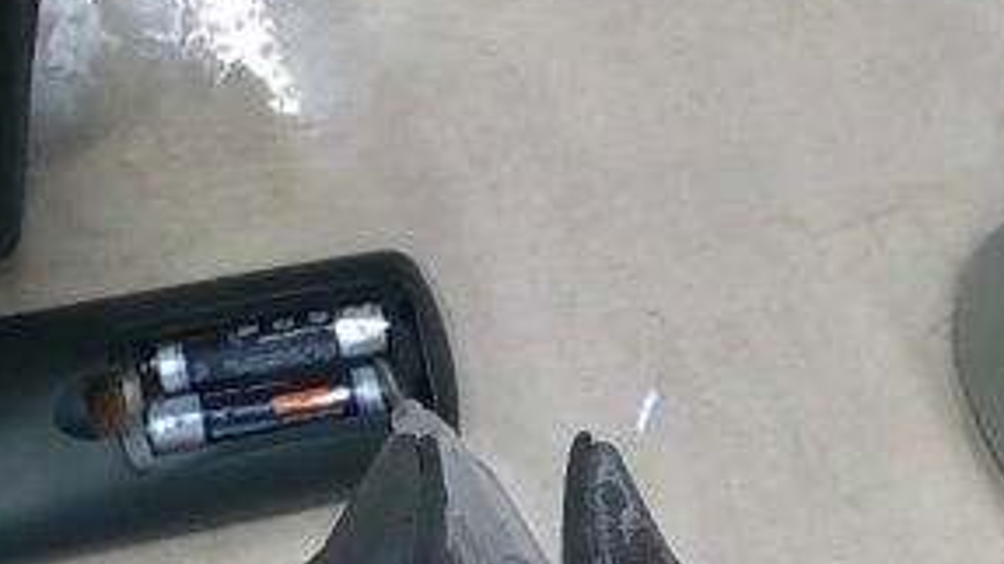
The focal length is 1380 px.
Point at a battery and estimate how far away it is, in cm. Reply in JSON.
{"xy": [190, 422], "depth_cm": 25.0}
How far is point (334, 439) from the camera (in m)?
0.252
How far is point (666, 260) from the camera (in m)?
0.288
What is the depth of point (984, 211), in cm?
30.0
